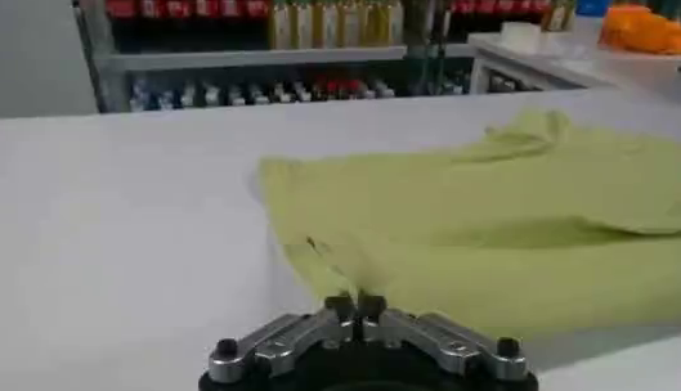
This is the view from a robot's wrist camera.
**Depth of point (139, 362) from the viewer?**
about 23.0 centimetres

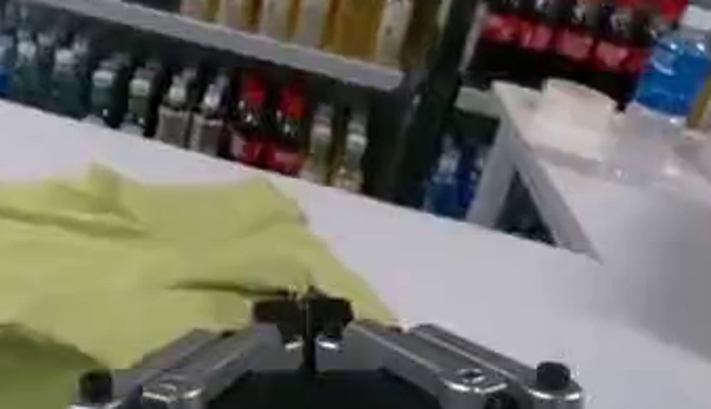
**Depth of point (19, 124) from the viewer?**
about 53.0 centimetres

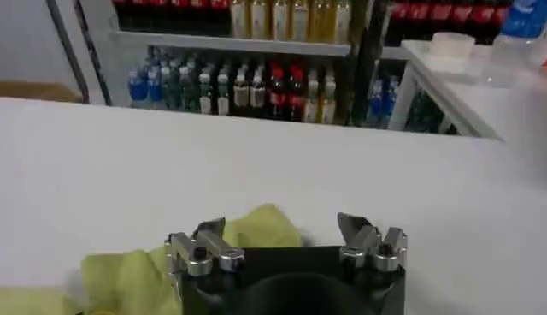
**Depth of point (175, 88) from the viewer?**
about 113.2 centimetres

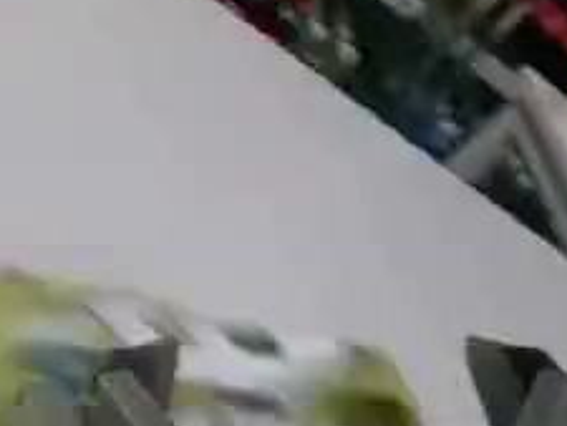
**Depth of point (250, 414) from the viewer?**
about 34.2 centimetres

